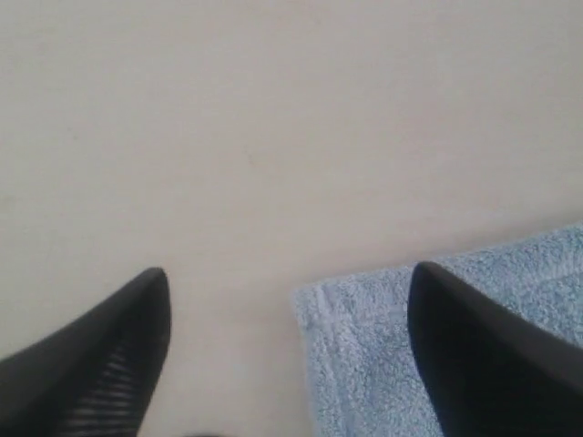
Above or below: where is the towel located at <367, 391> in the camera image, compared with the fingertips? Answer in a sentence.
The towel located at <367, 391> appears below the fingertips in the camera image.
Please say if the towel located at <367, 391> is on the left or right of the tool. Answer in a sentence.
Horizontally, the towel located at <367, 391> is offset from the gripper to the right.
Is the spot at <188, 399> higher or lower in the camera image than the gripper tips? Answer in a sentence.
The spot at <188, 399> is lower in the camera image.
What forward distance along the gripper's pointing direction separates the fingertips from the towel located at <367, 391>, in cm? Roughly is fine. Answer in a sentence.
In the gripper's forward direction, the gap from the tips to the towel located at <367, 391> measures 8 centimeters.
